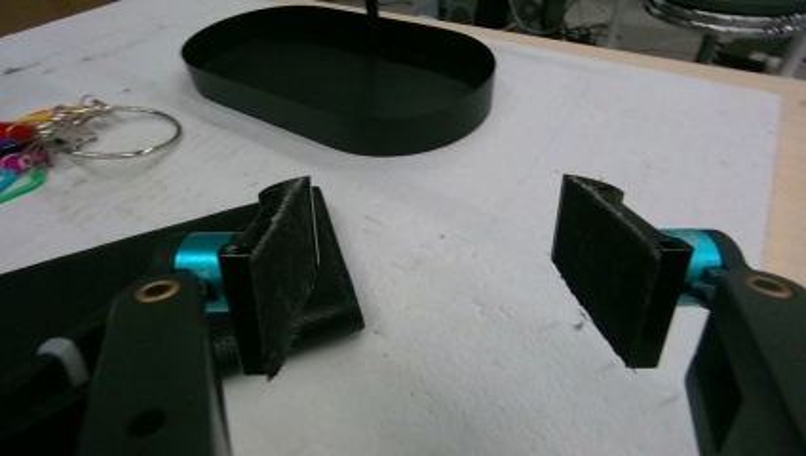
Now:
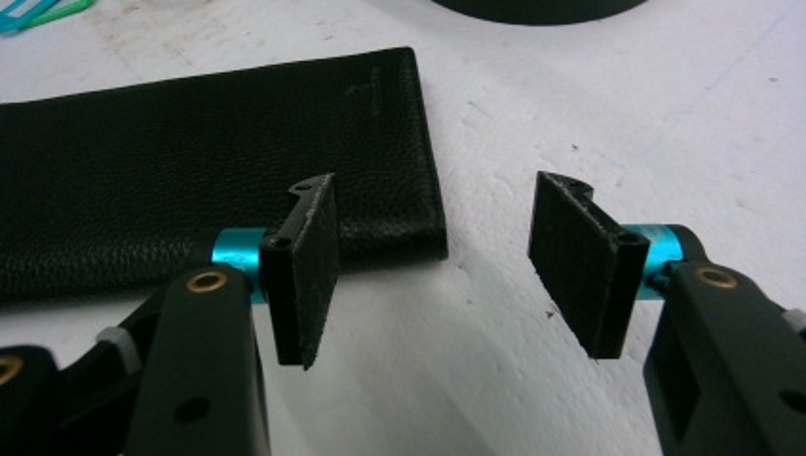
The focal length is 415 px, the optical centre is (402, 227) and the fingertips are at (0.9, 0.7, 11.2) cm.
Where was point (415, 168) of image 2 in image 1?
[332, 269]
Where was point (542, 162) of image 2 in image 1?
[422, 250]
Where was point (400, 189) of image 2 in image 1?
[323, 285]
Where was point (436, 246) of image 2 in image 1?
[355, 319]
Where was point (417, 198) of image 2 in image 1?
[337, 289]
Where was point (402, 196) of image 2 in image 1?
[325, 290]
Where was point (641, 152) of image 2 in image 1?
[485, 232]
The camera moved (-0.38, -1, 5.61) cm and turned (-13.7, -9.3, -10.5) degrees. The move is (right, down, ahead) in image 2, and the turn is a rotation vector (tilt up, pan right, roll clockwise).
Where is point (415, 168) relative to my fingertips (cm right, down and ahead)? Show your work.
In image 1: (332, 269)
Lens distortion: small
Without the rotation = (332, 269) rotated by (13.7, 9.3, 10.5) degrees = (402, 162)
Parallax in x = 402 − 415 = -13 px
Pixels from centre = 402 − 402 = 0 px
Depth = (focal length × move right − pixels from centre × move ahead) / parallax = (415 × (-0.38) − 0 × 5.61) / (-13) = (-157.7 − 0) / (-13) = -157.7 / (-13) = 12.1 cm
Right of the camera = (x − centre x) × depth / focal length = (415 − 402) × 12.1 / 415 = 0.4 cm
Down from the camera = (y − centre y) × depth / focal length = (168 − 227) × 12.1 / 415 = -1.7 cm
From the fingertips = (right, down, depth) − fingertips = (0.4, -1.7, 12.1) − (0.9, 0.7, 11.2) = (-0.5, -2.4, 0.9) cm
Is that point where the fingertips would close? no
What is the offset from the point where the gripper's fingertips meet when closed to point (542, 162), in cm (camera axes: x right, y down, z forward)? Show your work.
In image 1: (422, 250)
Lens distortion: small
Without the rotation = (422, 250) rotated by (13.7, 9.3, 10.5) degrees = (496, 159)
Parallax in x = 496 − 542 = -46 px
Pixels from centre = 496 − 402 = 94 px
Depth = (focal length × move right − pixels from centre × move ahead) / parallax = (415 × (-0.38) − 94 × 5.61) / (-46) = (-157.7 − 527.34) / (-46) = -685.04 / (-46) = 14.9 cm
Right of the camera = (x − centre x) × depth / focal length = (542 − 402) × 14.9 / 415 = 5.0 cm
Down from the camera = (y − centre y) × depth / focal length = (162 − 227) × 14.9 / 415 = -2.3 cm
From the fingertips = (right, down, depth) − fingertips = (5.0, -2.3, 14.9) − (0.9, 0.7, 11.2) = (4.1, -3.0, 3.7) cm
Is that point where the fingertips would close? no
